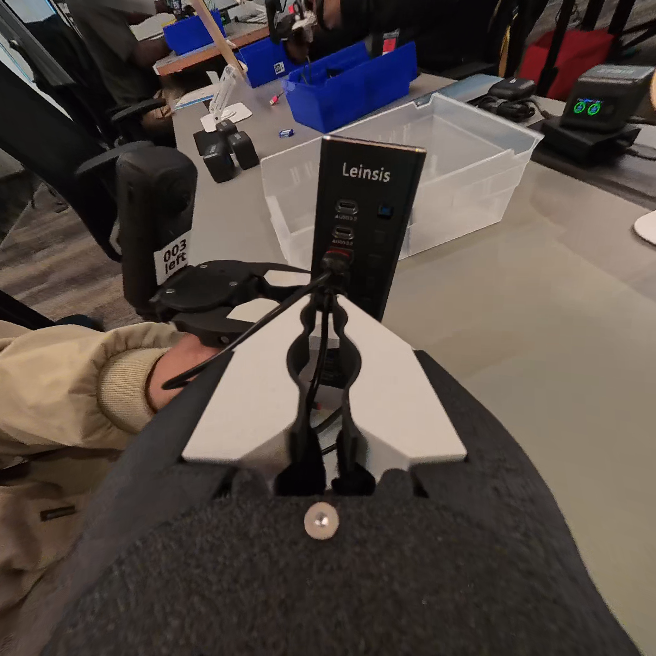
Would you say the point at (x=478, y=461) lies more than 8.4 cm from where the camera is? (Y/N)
N.
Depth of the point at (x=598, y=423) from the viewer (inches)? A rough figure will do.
9
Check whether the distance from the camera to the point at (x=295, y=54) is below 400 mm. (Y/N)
N.
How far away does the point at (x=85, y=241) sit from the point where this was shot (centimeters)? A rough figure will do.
221
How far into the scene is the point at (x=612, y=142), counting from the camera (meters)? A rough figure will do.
0.39
